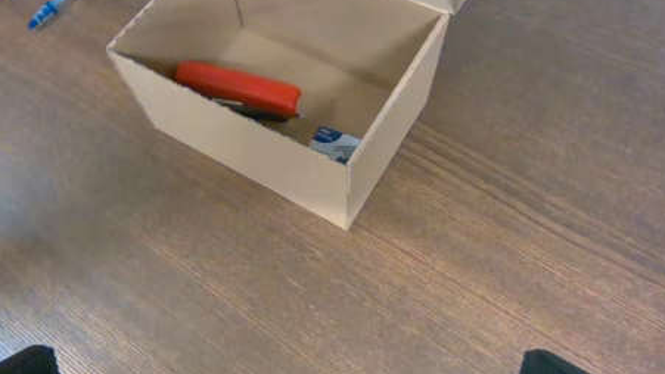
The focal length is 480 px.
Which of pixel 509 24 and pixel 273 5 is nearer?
pixel 273 5

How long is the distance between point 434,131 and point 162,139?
0.228 metres

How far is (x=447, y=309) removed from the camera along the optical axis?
33.8cm

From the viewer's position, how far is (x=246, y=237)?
0.362 meters

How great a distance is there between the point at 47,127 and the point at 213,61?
16.1 centimetres

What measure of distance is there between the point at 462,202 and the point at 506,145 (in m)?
0.063

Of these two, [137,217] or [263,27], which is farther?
[263,27]

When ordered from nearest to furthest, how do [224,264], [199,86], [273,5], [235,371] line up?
[235,371], [224,264], [199,86], [273,5]

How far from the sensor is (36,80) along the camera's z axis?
1.420 ft

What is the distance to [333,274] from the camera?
1.147 feet

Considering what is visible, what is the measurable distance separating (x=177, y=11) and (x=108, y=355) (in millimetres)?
261

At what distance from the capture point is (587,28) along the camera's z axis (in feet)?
1.452

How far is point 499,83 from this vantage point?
41.9cm

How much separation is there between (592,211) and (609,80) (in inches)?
4.91

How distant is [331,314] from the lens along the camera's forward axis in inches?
13.26

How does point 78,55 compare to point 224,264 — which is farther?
point 78,55

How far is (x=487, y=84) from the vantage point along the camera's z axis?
1.374 ft

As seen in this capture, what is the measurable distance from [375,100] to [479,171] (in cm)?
10.4

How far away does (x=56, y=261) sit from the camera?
1.168 ft

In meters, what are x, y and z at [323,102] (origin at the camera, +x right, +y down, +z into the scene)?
(-0.009, -0.073, 0.415)

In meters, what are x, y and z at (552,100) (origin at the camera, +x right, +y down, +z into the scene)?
(0.179, -0.071, 0.410)

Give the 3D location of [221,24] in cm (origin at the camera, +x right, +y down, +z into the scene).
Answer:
(-9.9, -14.5, 42.1)

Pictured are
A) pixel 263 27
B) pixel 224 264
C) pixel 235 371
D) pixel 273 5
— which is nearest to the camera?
pixel 235 371
